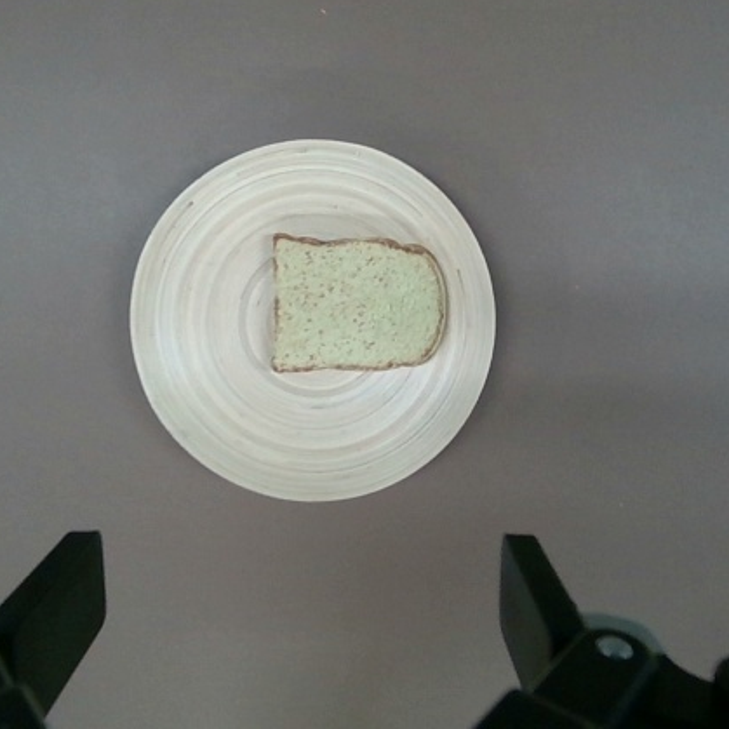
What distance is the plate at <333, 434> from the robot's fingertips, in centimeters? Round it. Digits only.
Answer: 42
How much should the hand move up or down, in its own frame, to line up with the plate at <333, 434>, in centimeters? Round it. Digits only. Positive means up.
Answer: -7
